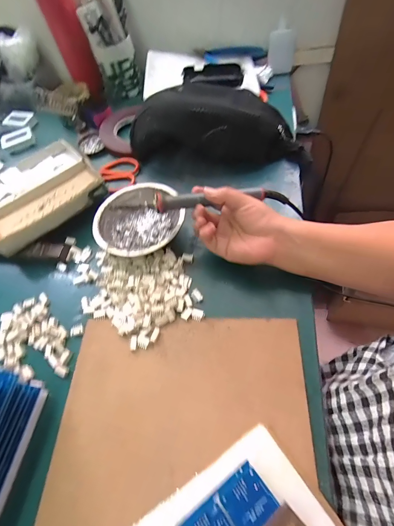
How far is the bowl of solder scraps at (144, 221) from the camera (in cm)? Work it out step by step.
Edges: (93, 220), (184, 220)
Physical size across the view ≈ 13.3 cm
Apparent size = 184 − 93 = 91 px
Focal length ≈ 280 px
Distance from the camera = focal length × physical size / apparent size = 280 × 13.3 / 91 = 40.9 cm
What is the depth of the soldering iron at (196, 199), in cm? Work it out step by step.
Edges: (112, 206), (302, 213)
Physical size across the view ≈ 24.1 cm
Apparent size = √((302 − 112)² + (213 − 206)²) = 190 px
Distance from the camera = focal length × physical size / apparent size = 280 × 24.1 / 190 = 35.5 cm
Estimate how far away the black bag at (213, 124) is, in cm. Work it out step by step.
Edges: (130, 136), (298, 145)
Physical size across the view ≈ 28.6 cm
Apparent size = √((298 − 130)² + (145 − 136)²) = 168 px
Distance from the camera = focal length × physical size / apparent size = 280 × 28.6 / 168 = 47.7 cm
